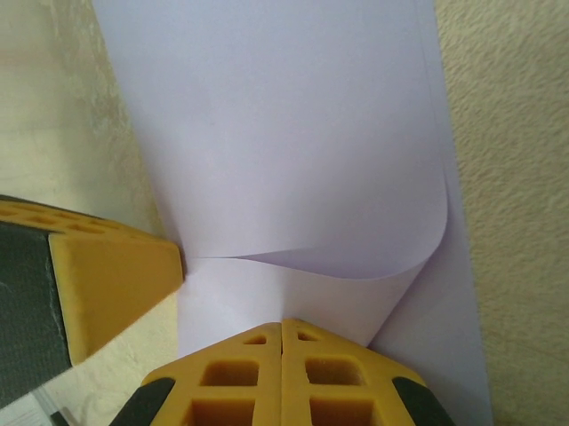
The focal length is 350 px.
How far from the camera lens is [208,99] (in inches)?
3.61

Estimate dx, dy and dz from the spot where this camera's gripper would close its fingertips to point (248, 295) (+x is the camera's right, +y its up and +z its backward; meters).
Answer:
(-0.011, 0.009, -0.008)

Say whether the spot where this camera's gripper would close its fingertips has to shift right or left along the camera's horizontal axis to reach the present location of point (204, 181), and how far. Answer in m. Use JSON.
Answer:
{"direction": "left", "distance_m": 0.023}

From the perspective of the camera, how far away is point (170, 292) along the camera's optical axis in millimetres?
116

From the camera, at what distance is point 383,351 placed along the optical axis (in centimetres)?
7.4

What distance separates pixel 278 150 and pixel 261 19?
28 mm

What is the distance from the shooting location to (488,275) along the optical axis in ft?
0.18

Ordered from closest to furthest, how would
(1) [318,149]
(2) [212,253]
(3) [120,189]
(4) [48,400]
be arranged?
(1) [318,149]
(2) [212,253]
(3) [120,189]
(4) [48,400]

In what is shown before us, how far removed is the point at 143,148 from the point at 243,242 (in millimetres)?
54

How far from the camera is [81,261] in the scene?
9.2 centimetres

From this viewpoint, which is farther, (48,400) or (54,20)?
(48,400)

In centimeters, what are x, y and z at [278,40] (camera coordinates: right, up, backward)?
(-0.1, 3.5, -7.2)

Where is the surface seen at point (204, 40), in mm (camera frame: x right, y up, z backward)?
(-19, 43, -87)

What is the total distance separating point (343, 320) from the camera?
8.0 cm

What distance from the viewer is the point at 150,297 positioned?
0.359 feet

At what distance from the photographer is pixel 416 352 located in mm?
68

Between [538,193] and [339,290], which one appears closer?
[538,193]

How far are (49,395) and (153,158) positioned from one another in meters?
0.52

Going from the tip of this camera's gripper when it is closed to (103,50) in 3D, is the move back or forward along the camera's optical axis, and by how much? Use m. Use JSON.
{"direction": "forward", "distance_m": 0.029}

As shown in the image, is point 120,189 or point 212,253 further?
point 120,189

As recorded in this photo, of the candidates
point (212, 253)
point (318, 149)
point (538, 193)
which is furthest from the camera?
point (212, 253)

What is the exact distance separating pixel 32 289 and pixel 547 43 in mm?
115

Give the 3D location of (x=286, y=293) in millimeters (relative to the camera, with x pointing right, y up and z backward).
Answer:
(1, -21, -90)

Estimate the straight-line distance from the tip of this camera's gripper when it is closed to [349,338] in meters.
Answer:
0.02

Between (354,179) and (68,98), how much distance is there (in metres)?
0.15

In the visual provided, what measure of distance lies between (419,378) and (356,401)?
0.044ft

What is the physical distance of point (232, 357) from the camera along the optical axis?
0.07 m
